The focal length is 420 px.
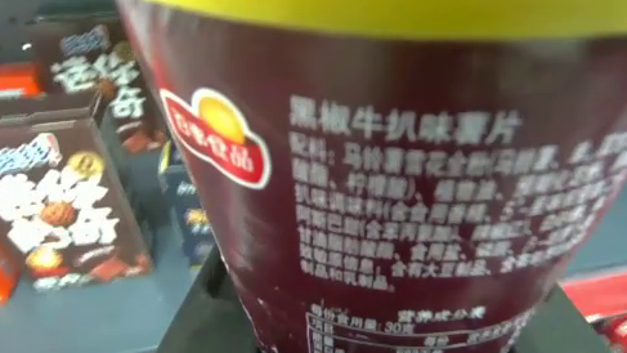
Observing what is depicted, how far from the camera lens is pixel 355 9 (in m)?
0.03

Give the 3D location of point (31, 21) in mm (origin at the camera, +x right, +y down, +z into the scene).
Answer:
(-239, -131, 368)

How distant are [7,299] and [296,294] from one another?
14.05 inches

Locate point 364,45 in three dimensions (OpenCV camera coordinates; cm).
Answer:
(0.4, -1.0, 3.4)

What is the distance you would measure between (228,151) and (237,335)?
0.163ft

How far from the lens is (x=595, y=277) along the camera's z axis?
35.2 cm

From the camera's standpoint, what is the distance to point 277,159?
0.04 m

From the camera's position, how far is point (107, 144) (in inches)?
10.46

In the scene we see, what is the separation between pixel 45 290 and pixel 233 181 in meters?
0.35

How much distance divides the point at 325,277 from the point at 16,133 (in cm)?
25.7

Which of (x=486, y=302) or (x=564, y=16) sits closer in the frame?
(x=564, y=16)

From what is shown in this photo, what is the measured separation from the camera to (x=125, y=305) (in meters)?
0.32

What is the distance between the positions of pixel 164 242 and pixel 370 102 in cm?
36.0

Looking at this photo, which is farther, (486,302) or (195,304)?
(195,304)

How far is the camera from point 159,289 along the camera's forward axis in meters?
0.33

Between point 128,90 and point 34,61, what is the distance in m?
0.08

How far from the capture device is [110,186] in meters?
0.28

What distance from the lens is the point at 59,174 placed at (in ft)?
0.87

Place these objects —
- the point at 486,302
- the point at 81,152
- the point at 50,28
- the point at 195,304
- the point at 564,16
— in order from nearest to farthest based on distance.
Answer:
the point at 564,16
the point at 486,302
the point at 195,304
the point at 81,152
the point at 50,28

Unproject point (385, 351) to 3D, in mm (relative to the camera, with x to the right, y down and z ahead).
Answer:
(11, 27, 64)

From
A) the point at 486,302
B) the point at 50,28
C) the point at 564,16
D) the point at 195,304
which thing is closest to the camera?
the point at 564,16

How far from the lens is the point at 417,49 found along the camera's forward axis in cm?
3.4

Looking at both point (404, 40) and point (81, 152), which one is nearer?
point (404, 40)
